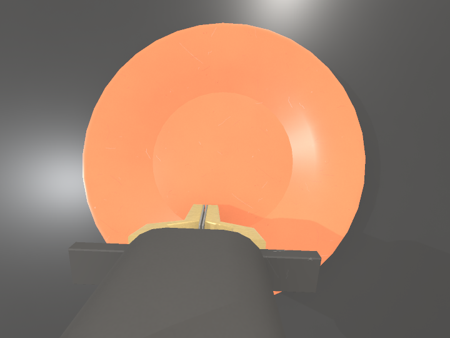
(1) Fingers closer to the plate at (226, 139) or the point at (95, 109)?
Solution: plate
(2) What advance is still needed to bring the fingertips level with the point at (447, 24) (centimeters)? Number only.
Solution: 4.5
(3) To center the gripper's aim on the point at (447, 24), which vertical direction in the camera picture?
Solution: up
(4) how much sideways and how much vertical for the gripper to target the point at (31, 121)
Give it in centimeters. Number only. Use signs: + is right and up.
Solution: -13.3, 6.2
(5) hmm, the point at (447, 24)... left of my hand or right?
Solution: right
(6) From the tips of the fingers, how far forward along the approach axis is the point at (31, 121) (centimeters)? Number only.
Solution: 3.8
